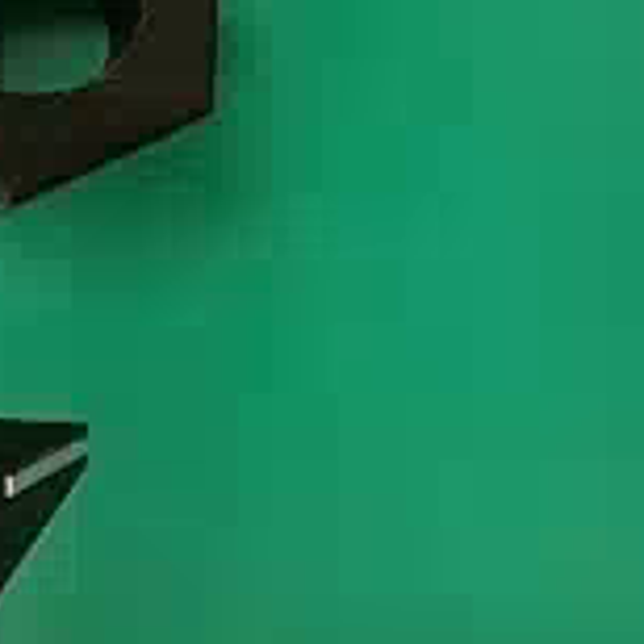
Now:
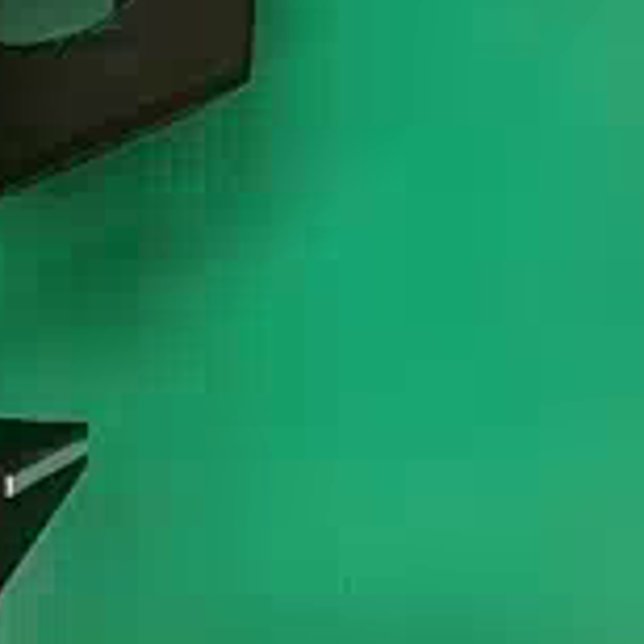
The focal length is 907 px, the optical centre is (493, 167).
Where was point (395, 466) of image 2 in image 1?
[348, 417]
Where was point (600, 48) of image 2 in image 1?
[522, 62]
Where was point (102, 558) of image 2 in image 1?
[105, 492]
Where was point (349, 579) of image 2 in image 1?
[310, 510]
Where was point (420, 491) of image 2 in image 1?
[370, 438]
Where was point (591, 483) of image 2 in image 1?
[518, 432]
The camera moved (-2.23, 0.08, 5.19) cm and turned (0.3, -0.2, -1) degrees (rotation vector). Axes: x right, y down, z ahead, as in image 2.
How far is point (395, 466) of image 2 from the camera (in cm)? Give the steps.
Same point in image 1: (348, 417)
Lens distortion: small
Corrected for the turn = (348, 417) rotated by (-0.3, 0.2, 1) degrees = (347, 419)
Parallax in x = 347 - 395 = -48 px
Pixels from centre = 347 - 493 = -146 px
Depth = (focal length · move right - pixels from centre · move ahead) / parallax = (907 · (-2.23) - (-146) · 5.19) / (-48) = (-2022.61 - (-757.74)) / (-48) = -1264.87 / (-48) = 26.4 cm
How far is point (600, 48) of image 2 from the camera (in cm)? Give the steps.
Same point in image 1: (522, 62)
Lens distortion: small
Corrected for the turn = (522, 62) rotated by (-0.3, 0.2, 1) degrees = (527, 67)
Parallax in x = 527 - 600 = -73 px
Pixels from centre = 527 - 493 = 34 px
Depth = (focal length · move right - pixels from centre · move ahead) / parallax = (907 · (-2.23) - 34 · 5.19) / (-73) = (-2022.61 - 176.46) / (-73) = -2199.07 / (-73) = 30.1 cm
